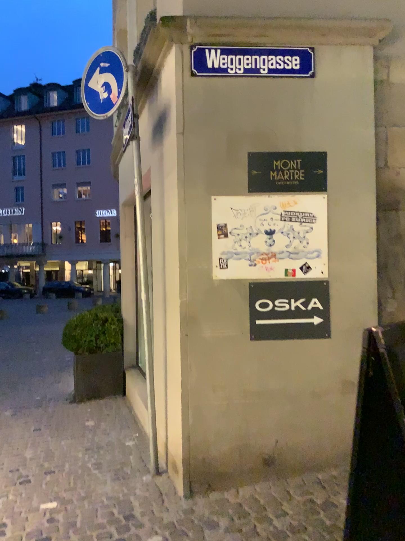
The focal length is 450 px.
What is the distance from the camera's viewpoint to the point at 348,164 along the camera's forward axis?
3100mm

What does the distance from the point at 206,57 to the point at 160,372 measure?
7.24 ft

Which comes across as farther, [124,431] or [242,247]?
[124,431]

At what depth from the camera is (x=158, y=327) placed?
10.6ft

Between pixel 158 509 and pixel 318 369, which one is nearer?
pixel 158 509

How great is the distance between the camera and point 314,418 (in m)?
3.08

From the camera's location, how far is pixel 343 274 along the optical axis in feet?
10.1

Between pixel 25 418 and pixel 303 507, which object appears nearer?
pixel 303 507

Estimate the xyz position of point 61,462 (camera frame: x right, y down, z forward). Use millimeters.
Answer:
(-1184, 1668, 3771)

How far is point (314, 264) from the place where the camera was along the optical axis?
307 centimetres

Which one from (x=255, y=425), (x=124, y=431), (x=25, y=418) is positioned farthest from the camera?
(x=25, y=418)

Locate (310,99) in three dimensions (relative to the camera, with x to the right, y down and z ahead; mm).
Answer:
(748, -1137, 3084)

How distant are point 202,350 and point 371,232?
4.69ft

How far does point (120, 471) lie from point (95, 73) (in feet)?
10.3

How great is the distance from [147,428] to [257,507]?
116cm

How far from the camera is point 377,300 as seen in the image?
3109mm

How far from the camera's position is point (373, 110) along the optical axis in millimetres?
3195

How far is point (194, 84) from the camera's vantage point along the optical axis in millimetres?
3027

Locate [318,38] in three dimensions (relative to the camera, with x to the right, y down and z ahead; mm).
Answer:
(797, -1542, 3049)

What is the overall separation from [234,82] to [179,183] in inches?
31.0

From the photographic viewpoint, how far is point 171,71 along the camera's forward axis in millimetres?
3053

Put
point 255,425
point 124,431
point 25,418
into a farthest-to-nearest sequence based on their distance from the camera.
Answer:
point 25,418
point 124,431
point 255,425

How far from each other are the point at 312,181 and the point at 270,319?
986 millimetres
